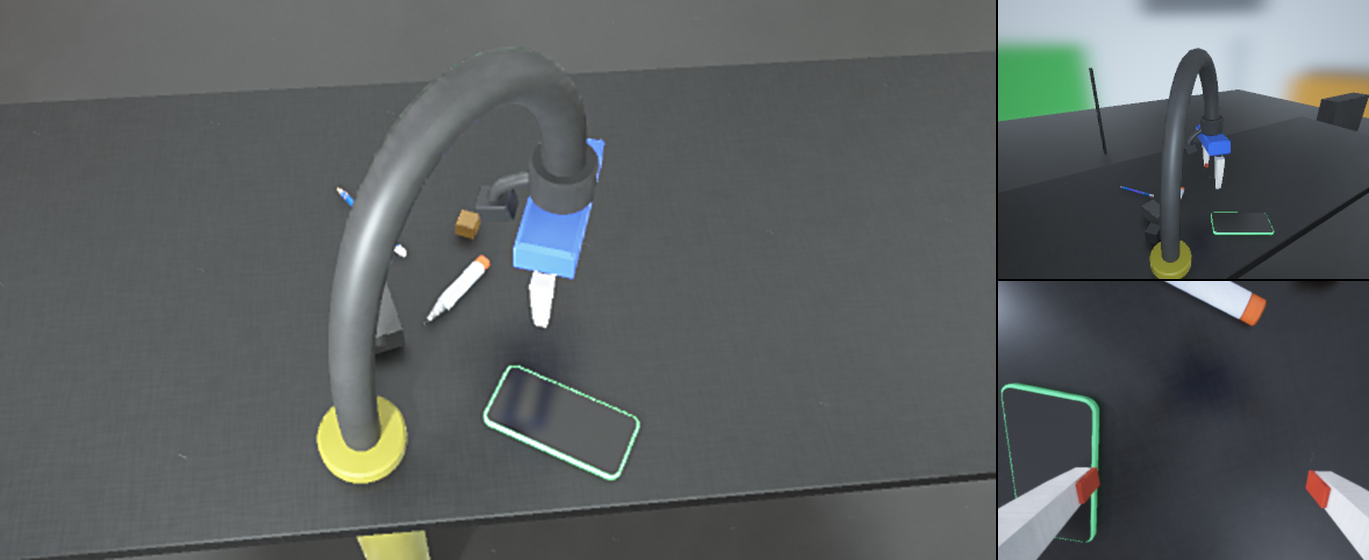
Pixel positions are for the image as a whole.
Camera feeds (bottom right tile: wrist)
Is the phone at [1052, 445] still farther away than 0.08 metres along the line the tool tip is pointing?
no
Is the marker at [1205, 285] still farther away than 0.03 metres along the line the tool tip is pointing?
yes
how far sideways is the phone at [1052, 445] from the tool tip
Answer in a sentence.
The lateral move that lines the hand up with the phone at [1052, 445] is 12.5 centimetres left.
